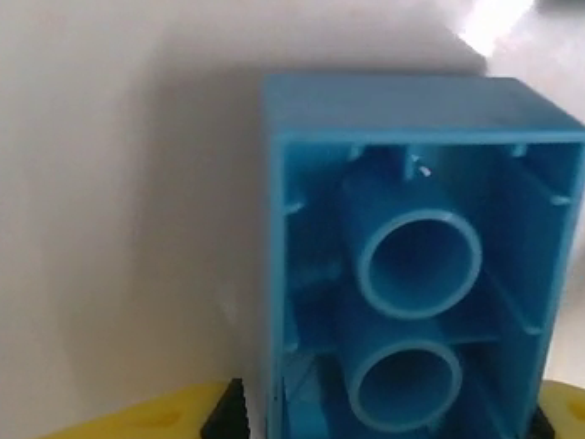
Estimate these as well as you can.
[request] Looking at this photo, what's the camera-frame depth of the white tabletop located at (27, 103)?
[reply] 8 cm.
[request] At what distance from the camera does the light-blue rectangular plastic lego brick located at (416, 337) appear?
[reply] 8 cm.
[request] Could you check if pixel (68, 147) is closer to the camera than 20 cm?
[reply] Yes.
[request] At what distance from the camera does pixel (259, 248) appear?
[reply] 9 cm.
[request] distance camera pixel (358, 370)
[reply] 8 cm.
